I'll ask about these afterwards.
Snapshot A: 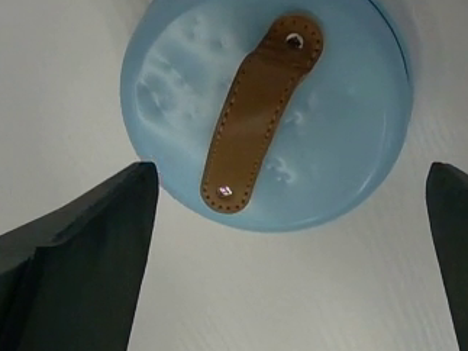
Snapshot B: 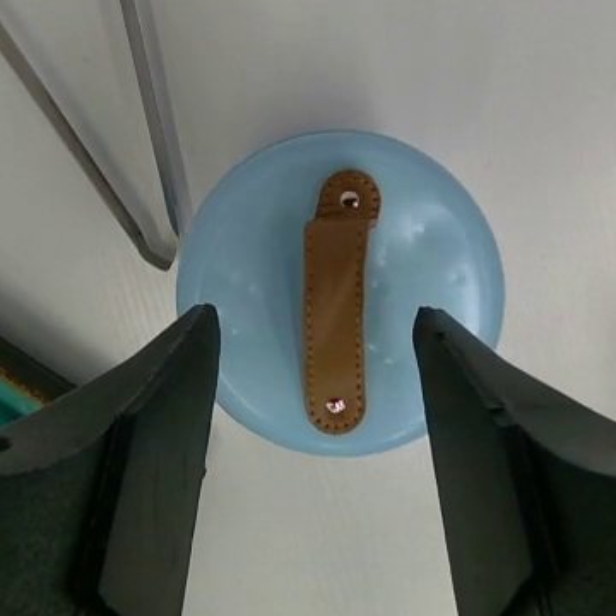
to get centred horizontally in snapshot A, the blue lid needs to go left.
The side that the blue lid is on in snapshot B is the right.
